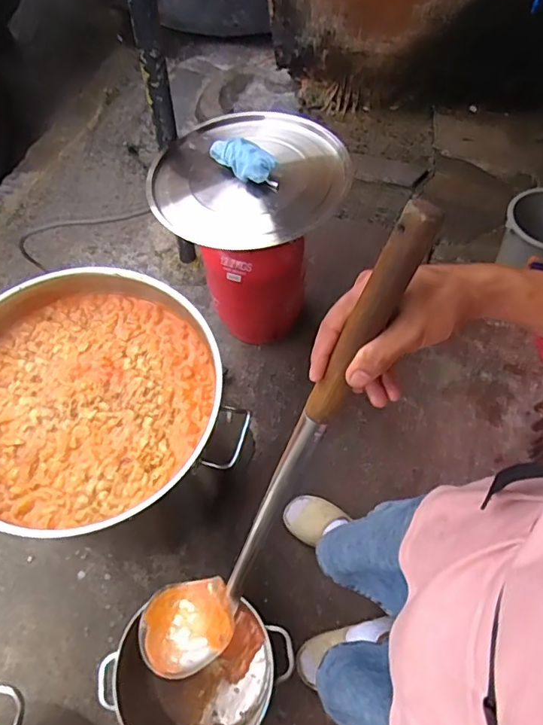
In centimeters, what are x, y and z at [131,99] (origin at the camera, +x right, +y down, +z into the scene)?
(-65.6, -123.6, 239.7)

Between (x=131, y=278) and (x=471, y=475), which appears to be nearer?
(x=131, y=278)

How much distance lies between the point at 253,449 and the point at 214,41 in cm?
210.1

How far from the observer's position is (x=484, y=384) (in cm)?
150.0

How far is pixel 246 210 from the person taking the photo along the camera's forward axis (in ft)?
4.096

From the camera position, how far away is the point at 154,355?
102.5 centimetres

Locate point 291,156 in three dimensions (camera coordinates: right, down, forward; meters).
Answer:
(0.051, -0.526, 1.298)

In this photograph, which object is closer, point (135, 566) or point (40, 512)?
point (40, 512)

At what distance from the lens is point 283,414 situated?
5.033 feet

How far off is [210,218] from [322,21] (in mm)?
1340

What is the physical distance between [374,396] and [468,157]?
1995 millimetres

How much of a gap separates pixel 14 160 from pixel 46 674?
1.937 metres

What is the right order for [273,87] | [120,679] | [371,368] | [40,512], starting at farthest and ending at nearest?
[273,87]
[120,679]
[40,512]
[371,368]

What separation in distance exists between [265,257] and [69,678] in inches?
44.37

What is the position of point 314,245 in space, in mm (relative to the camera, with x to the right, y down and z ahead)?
(150, -408, 1772)

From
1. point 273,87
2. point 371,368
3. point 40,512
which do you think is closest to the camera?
point 371,368

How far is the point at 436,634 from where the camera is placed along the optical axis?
18.53 inches

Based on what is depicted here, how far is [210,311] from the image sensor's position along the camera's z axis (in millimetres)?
1725

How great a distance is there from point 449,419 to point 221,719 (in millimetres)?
944

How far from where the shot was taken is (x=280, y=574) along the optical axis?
4.347ft

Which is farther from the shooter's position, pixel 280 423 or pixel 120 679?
pixel 280 423

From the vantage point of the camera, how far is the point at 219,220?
1.194 meters

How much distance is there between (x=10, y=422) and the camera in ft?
3.115
